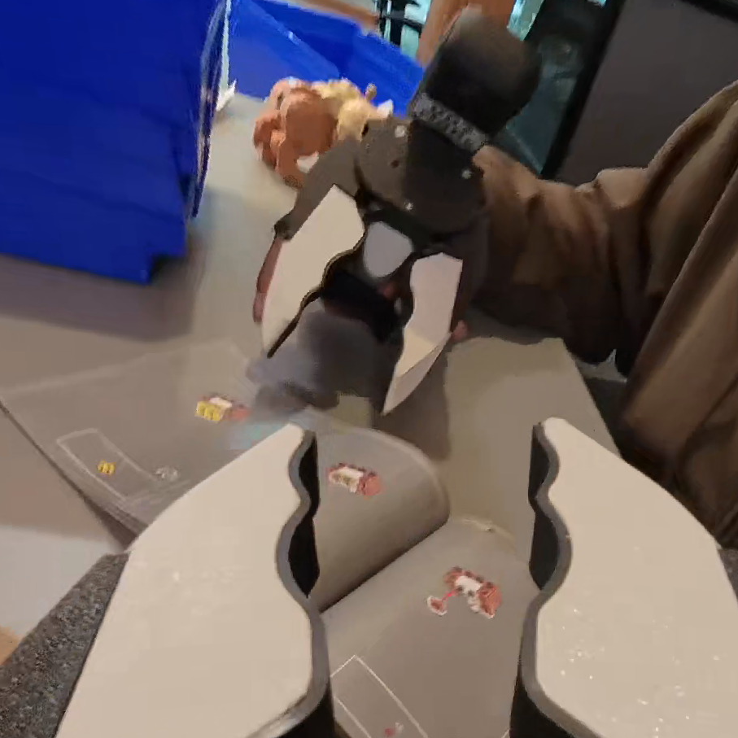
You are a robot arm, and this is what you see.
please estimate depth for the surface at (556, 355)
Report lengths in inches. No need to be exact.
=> Approximately 20 inches
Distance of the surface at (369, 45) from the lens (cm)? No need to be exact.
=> Approximately 107 centimetres
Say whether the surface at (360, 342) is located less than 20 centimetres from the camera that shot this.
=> No
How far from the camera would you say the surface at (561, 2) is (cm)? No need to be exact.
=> Approximately 176 centimetres
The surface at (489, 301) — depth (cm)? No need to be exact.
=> Approximately 52 centimetres
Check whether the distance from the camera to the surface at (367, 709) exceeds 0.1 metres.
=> Yes
